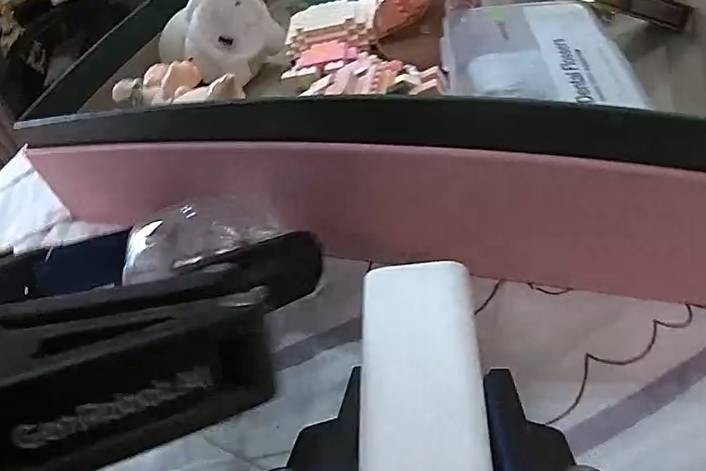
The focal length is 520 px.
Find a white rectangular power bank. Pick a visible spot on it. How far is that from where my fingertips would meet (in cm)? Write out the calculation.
Where the fingertips would meet: at (431, 398), depth ~ 12.9 cm
White rectangular power bank: at (425, 393), depth ~ 9.4 cm
Ahead = object depth - fingertip depth = 9.4 - 12.9 = -3.5 cm
Right of the fingertips ~ -0.1 cm
Down from the fingertips ~ -1.1 cm
Total distance = sqrt(ahead**2 + right**2 + down**2) = sqrt((-3.5)**2 + (-0.1)**2 + (-1.1)**2) = 3.7 cm
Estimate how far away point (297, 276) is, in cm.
13.8
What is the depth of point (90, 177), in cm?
16.9
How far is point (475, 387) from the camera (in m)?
0.096
